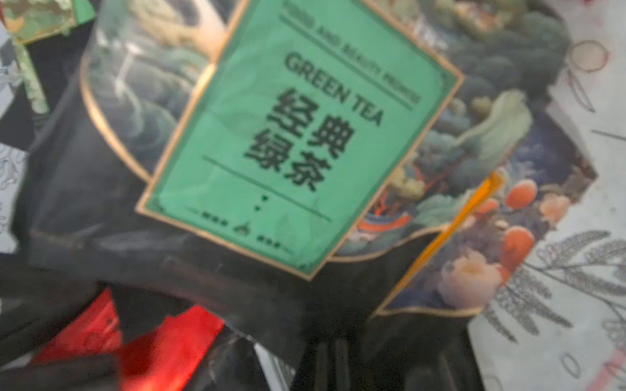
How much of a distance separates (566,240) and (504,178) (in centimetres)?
3.1

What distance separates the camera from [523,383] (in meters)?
0.094

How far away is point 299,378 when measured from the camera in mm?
76

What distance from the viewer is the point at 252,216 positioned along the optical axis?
6.7 cm

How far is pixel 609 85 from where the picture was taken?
87 millimetres

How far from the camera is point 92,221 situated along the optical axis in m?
0.064

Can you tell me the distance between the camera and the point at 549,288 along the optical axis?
0.302 feet

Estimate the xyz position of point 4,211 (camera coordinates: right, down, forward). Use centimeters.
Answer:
(-11.7, 0.5, 14.4)

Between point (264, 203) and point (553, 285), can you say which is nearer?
point (264, 203)

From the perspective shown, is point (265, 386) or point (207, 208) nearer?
point (207, 208)

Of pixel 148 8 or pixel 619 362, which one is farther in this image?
pixel 619 362

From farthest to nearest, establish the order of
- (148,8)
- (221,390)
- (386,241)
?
1. (221,390)
2. (386,241)
3. (148,8)

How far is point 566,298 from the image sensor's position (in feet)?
0.298

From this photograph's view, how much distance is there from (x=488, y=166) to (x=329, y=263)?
0.037 metres

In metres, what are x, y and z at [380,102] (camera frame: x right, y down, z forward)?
(0.012, -0.015, 0.060)

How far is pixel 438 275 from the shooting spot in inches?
3.25

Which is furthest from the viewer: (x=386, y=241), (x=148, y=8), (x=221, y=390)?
(x=221, y=390)

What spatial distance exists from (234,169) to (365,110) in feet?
0.080

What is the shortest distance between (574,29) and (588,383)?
0.084 metres

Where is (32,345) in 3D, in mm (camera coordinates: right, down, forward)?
(-60, 29, 84)

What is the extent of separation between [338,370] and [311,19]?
0.063 meters

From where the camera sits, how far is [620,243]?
0.286ft

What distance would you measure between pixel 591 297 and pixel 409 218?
55 mm
